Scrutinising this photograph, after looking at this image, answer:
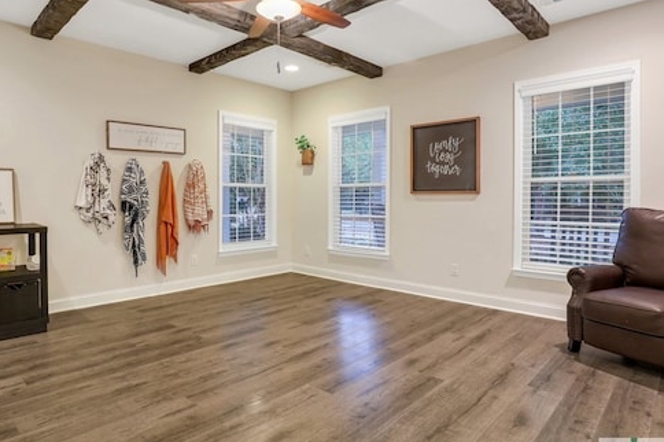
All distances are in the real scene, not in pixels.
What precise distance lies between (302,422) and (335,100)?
178 inches

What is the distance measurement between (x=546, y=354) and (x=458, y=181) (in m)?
2.04

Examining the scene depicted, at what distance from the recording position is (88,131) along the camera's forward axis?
419 centimetres

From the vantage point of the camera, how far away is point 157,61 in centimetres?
470

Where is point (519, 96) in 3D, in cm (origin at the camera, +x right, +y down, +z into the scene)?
(184, -124, 428)

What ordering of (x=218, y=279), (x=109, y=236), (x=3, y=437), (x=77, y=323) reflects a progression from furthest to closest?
(x=218, y=279)
(x=109, y=236)
(x=77, y=323)
(x=3, y=437)

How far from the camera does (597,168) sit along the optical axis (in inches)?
155

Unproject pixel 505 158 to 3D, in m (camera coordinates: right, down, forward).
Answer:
(1.75, -0.64, 4.40)

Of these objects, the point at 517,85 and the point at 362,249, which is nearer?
the point at 517,85

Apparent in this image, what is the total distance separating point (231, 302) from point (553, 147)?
3.57m

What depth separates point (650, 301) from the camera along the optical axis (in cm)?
288

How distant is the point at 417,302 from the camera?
4678 millimetres

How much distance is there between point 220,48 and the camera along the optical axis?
4447mm

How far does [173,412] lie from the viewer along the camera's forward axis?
2212mm

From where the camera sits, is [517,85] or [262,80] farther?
[262,80]

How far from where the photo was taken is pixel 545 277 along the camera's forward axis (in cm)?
419

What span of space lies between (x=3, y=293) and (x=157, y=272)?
67.3 inches

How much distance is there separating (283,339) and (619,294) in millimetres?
2403

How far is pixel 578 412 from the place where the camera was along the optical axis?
238cm

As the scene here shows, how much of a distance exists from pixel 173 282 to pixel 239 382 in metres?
2.73

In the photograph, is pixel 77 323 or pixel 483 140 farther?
pixel 483 140

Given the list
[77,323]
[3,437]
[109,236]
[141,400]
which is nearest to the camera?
[3,437]

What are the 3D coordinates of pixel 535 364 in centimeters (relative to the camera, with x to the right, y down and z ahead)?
(138, 97, 304)
